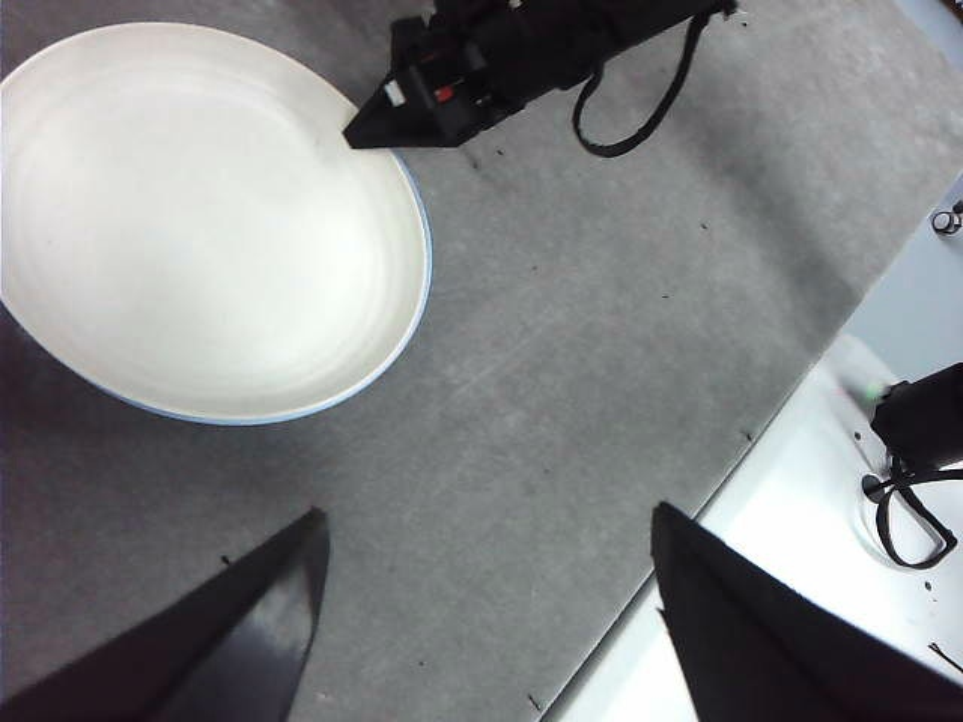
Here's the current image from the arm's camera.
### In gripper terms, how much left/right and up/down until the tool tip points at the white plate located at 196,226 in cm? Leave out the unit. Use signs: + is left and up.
[+14.1, +1.8]

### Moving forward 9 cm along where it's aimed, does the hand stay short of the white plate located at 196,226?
Yes.

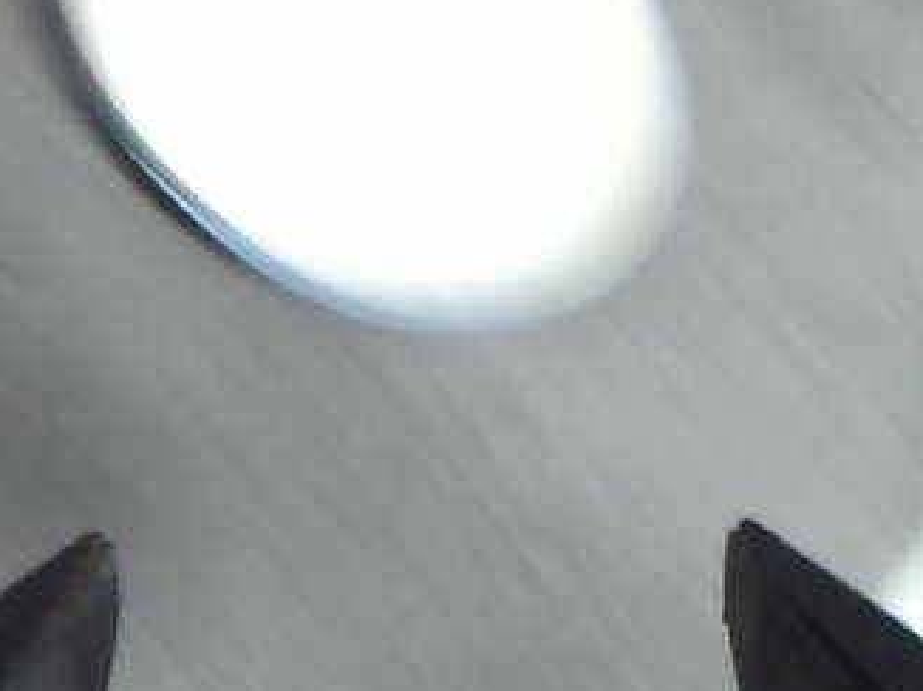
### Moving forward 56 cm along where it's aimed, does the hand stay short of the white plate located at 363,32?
No.

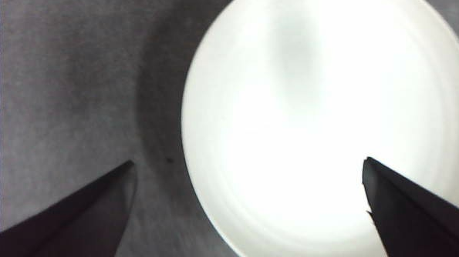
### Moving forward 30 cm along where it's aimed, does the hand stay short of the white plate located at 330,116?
No.

